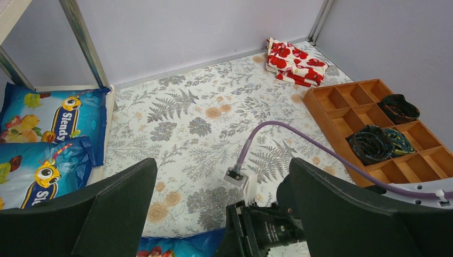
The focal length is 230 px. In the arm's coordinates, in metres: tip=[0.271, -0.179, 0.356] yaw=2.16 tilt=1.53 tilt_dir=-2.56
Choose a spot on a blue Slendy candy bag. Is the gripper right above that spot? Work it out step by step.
Blue Slendy candy bag: at (44, 168)
Going straight down, the gripper lands at: (204, 255)
Error right in the image ≈ -0.268 m
Error up in the image ≈ 0.100 m
Image right, in the arm's axes = (cos(yaw), sin(yaw)) = (cos(2.16), sin(2.16)) = (-0.556, 0.831)
Image up, in the arm's axes = (-sin(yaw), cos(yaw)) = (-0.831, -0.556)
Move = error right × image right + error up × image up = -0.268 × (-0.556, 0.831) + 0.100 × (-0.831, -0.556) = (0.066, -0.278) m
New position = tip + move = (0.271, -0.179) + (0.066, -0.278) = (0.337, -0.457) m
Distance to move = √(0.066² + (-0.278)²) = 0.286 m
Lined up (within 0.02 m)? 0.286 ≥ 0.02, so no
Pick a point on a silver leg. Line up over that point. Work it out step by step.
Silver leg: at (74, 13)
Going straight down, the gripper lands at: (204, 255)
Error right in the image ≈ -0.252 m
Error up in the image ≈ 0.320 m
Image right, in the arm's axes = (cos(yaw), sin(yaw)) = (cos(2.16), sin(2.16)) = (-0.556, 0.831)
Image up, in the arm's axes = (-sin(yaw), cos(yaw)) = (-0.831, -0.556)
Move = error right × image right + error up × image up = -0.252 × (-0.556, 0.831) + 0.320 × (-0.831, -0.556) = (-0.126, -0.387) m
New position = tip + move = (0.271, -0.179) + (-0.126, -0.387) = (0.145, -0.566) m
Distance to move = √((-0.126)² + (-0.387)²) = 0.407 m
Already lined up (within 0.02 m)? 0.407 ≥ 0.02, so no
